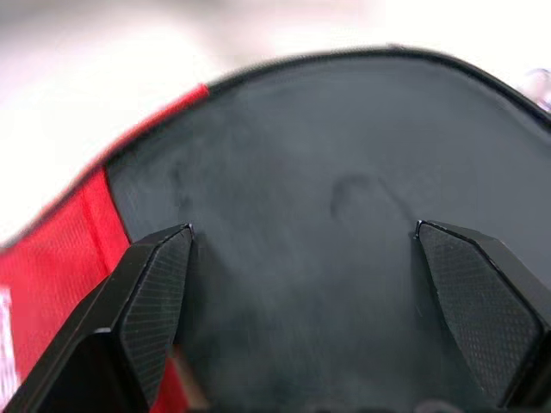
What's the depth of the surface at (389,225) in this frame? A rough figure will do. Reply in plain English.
The surface at (389,225) appears at a camera distance of 11 cm.
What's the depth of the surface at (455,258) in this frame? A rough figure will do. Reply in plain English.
The surface at (455,258) appears at a camera distance of 8 cm.
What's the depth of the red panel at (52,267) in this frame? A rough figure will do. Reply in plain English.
The red panel at (52,267) appears at a camera distance of 9 cm.
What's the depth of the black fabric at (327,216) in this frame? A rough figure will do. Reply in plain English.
The black fabric at (327,216) appears at a camera distance of 11 cm.
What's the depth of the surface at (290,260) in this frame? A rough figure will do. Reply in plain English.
The surface at (290,260) appears at a camera distance of 10 cm.
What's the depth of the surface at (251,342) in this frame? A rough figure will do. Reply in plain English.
The surface at (251,342) appears at a camera distance of 9 cm.
